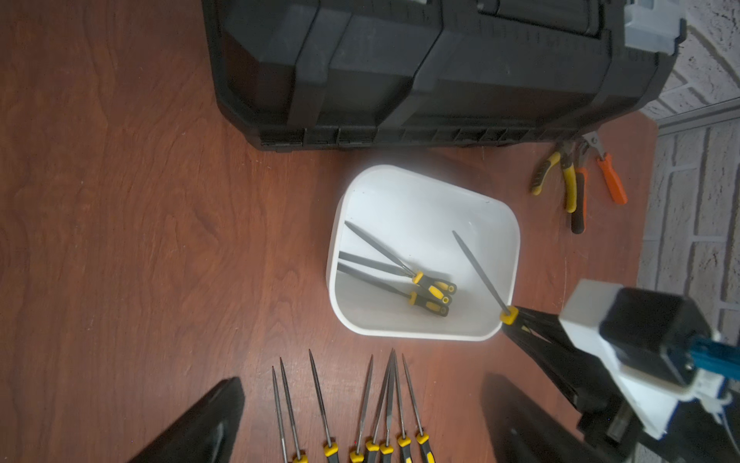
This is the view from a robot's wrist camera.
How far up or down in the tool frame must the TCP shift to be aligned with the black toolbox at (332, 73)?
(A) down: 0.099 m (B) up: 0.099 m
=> (B) up: 0.099 m
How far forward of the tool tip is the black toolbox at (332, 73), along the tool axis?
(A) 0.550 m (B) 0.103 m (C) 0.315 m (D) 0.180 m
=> (B) 0.103 m
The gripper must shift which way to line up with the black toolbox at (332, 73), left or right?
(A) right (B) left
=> (B) left
